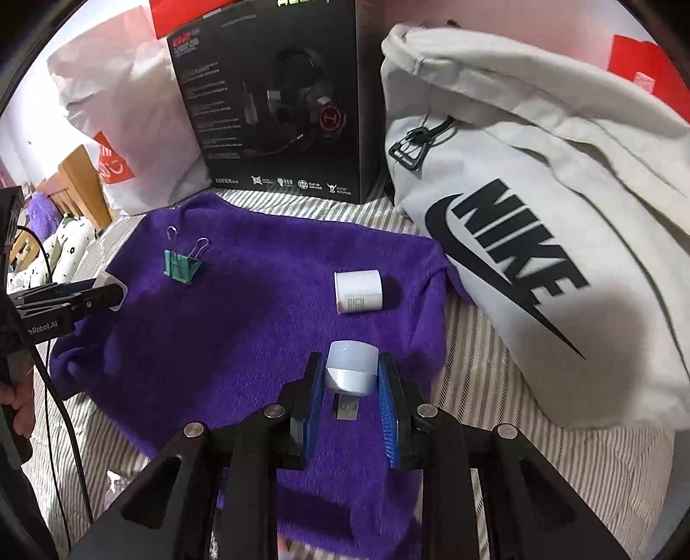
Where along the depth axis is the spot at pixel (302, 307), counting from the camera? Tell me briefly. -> 0.202 m from the camera.
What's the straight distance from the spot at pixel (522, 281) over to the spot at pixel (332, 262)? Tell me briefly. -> The distance is about 0.144 m.
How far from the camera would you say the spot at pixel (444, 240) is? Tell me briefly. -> Roughly 0.181 m from the viewpoint.
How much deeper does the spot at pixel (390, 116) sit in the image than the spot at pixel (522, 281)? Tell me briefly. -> The spot at pixel (390, 116) is 0.072 m farther back.
